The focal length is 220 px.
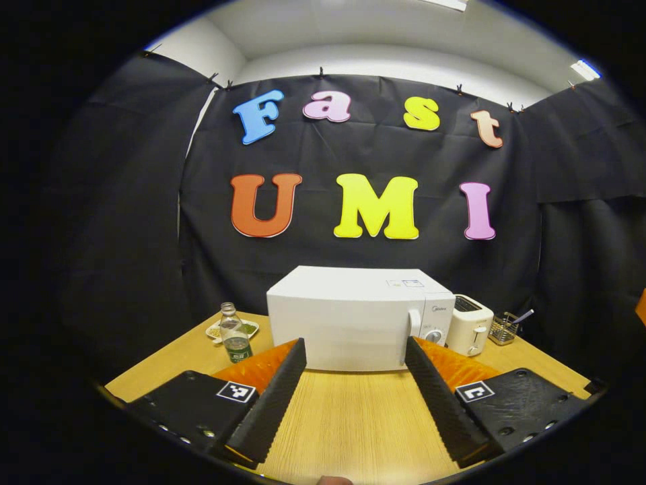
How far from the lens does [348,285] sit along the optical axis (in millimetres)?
476

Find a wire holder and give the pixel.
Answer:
(506, 329)

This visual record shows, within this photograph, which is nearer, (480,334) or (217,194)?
(480,334)

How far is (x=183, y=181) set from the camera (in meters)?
0.792

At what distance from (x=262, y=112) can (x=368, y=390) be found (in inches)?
48.75

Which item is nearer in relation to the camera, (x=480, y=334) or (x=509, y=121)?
(x=480, y=334)

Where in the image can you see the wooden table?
[356, 424]

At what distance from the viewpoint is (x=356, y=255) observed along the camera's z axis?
848 millimetres

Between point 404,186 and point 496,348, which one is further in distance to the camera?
point 404,186

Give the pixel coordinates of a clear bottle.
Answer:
(233, 332)

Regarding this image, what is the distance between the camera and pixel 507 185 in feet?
2.331

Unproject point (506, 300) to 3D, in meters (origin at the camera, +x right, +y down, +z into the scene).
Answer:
(0.847, 0.315, 0.706)

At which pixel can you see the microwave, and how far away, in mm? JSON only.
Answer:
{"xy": [350, 317], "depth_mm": 399}

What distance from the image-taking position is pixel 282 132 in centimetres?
84.4

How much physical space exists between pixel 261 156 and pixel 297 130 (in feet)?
0.671

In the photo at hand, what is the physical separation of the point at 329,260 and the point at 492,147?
3.326ft

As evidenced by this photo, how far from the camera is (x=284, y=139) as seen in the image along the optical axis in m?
0.846

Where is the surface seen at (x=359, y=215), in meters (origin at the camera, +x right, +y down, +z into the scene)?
(0.145, -0.121, 0.844)

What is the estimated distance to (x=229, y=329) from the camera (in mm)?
371

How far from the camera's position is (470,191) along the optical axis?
0.746 m

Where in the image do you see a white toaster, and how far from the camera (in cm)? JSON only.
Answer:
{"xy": [469, 323], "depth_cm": 40.7}

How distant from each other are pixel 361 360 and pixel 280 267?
21.03 inches

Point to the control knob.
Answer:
(433,337)
